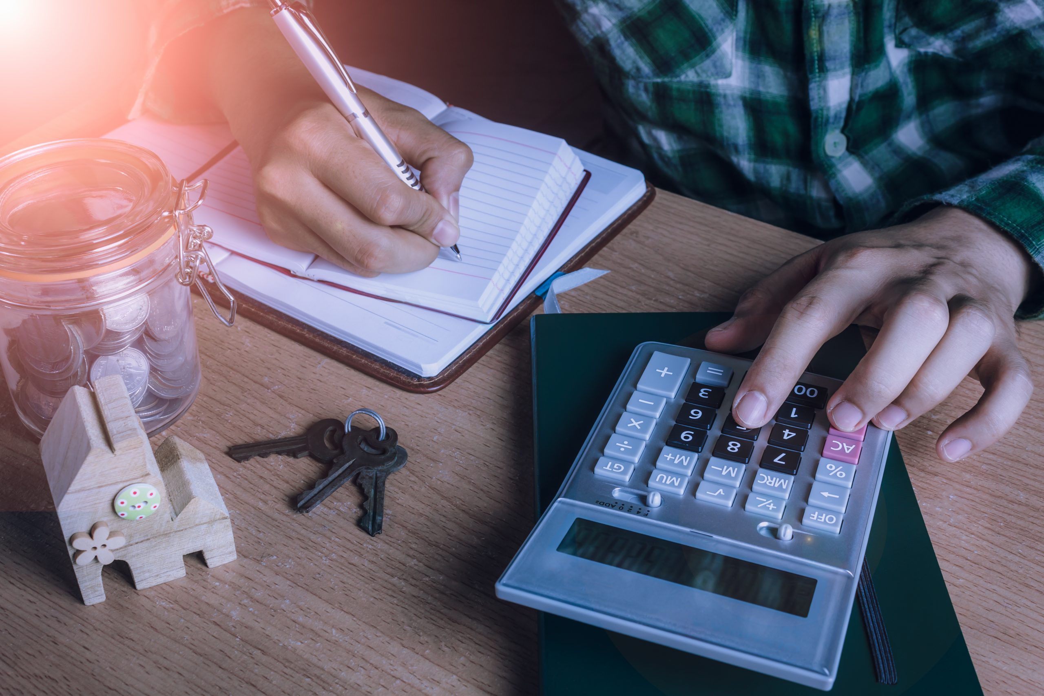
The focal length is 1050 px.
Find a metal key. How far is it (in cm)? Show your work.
Location: (297, 443)
Opposite edges: (228, 454), (342, 437)
Size in the image = √((342 − 228)² + (454 − 437)²) = 115 px
Real size ≈ 5.2 cm
Distance from the camera = focal length × real size ÷ size in the image = 1050 × 5.2 ÷ 115 = 47.5 cm
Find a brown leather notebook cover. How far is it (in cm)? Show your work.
Location: (453, 367)
Opposite edges: (240, 314), (651, 202)
Size in the image = √((651 − 240)² + (314 − 202)²) = 426 px
Real size ≈ 21.1 cm
Distance from the camera = focal length × real size ÷ size in the image = 1050 × 21.1 ÷ 426 = 52.0 cm
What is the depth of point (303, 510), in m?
0.449
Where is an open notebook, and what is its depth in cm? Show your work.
Location: (346, 307)
Opposite edges: (107, 135), (571, 257)
Size in the image = √((571 − 107)² + (257 − 135)²) = 480 px
Real size ≈ 25.7 cm
Distance from the camera = focal length × real size ÷ size in the image = 1050 × 25.7 ÷ 480 = 56.2 cm
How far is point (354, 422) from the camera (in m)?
0.486
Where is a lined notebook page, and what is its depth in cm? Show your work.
Location: (487, 221)
Opposite edges: (410, 301), (561, 140)
Size in the image = √((561 − 410)² + (301 − 140)²) = 221 px
Real size ≈ 12.1 cm
Distance from the camera = focal length × real size ÷ size in the image = 1050 × 12.1 ÷ 221 = 57.5 cm
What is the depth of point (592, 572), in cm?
39.1
